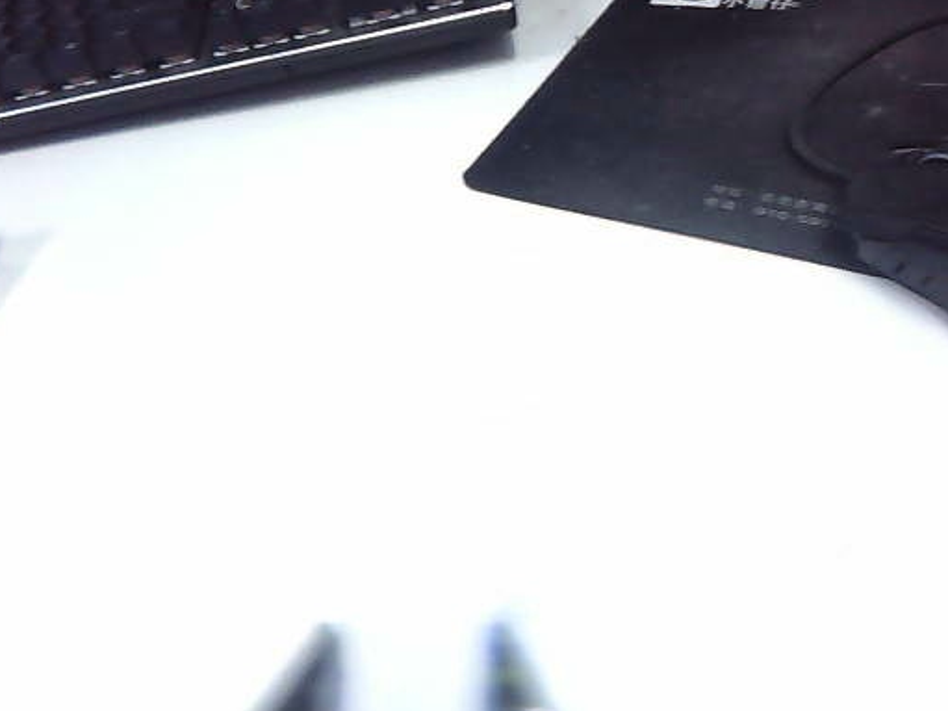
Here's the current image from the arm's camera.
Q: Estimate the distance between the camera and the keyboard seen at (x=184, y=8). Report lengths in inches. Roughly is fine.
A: 16
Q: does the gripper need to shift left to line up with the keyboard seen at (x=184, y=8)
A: Yes
